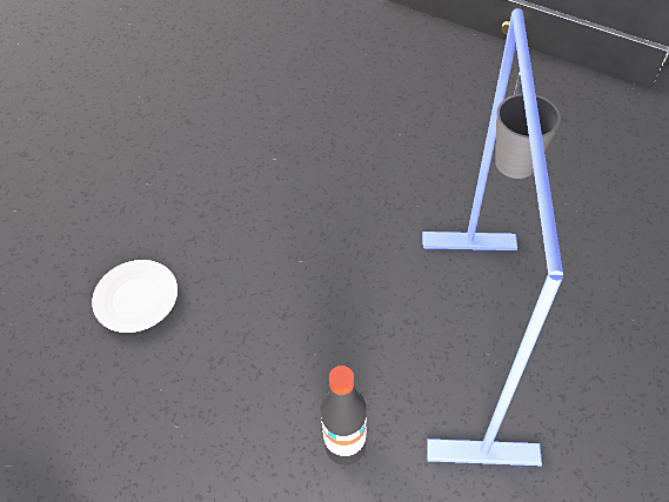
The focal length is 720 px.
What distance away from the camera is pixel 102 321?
1.162 meters

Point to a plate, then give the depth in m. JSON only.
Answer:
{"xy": [134, 295], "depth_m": 1.200}

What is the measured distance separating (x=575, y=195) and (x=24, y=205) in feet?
3.322

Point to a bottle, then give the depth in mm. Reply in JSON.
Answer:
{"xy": [343, 419], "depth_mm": 904}

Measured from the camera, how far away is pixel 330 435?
37.28 inches

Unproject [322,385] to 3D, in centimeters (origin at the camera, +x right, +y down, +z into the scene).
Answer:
(-1.8, 20.6, 110.1)

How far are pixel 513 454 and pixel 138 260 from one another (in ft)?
2.245

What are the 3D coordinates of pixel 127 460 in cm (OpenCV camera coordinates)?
(-30.2, 30.5, 104.3)

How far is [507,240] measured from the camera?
1231mm

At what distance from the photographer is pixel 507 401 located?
86.2 cm

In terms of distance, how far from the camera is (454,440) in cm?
103.4

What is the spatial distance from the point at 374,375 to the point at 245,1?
3.218ft

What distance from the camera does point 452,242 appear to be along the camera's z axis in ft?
4.040

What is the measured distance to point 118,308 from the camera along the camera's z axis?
1.187 metres

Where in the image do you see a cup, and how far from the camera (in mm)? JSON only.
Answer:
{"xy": [516, 145], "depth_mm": 773}

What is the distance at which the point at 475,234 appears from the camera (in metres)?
1.240
